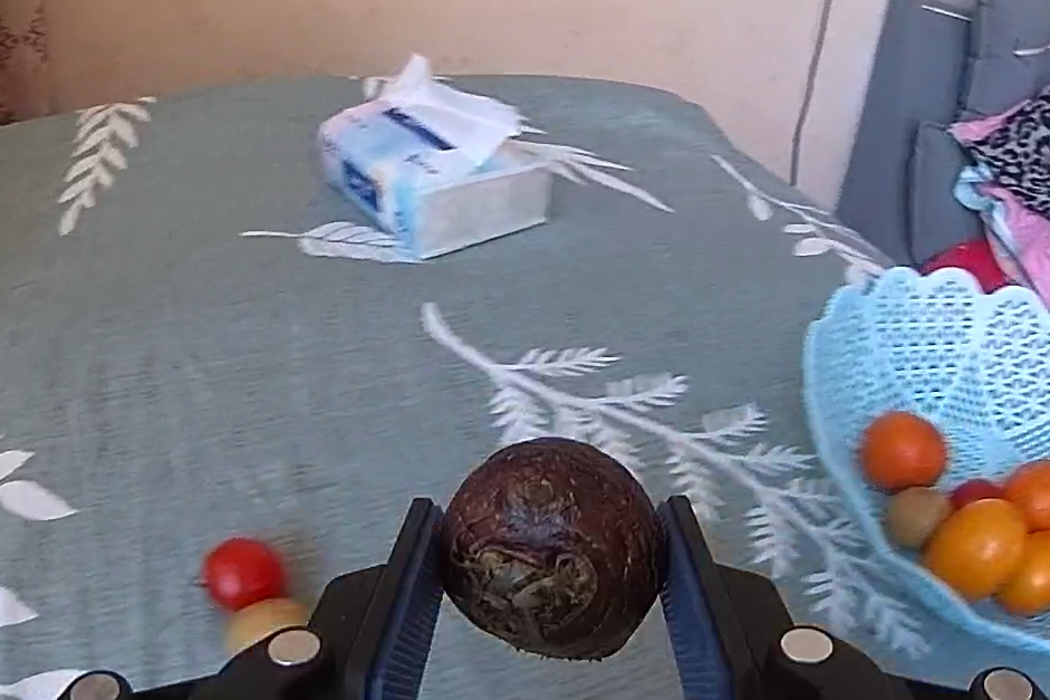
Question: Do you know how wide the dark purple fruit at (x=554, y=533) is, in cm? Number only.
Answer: 3.4

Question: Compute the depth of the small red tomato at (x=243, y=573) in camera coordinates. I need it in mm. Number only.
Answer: 191

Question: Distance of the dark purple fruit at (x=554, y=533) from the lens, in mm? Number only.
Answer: 100

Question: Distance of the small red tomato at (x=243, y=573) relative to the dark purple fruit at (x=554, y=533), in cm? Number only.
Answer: 13.9

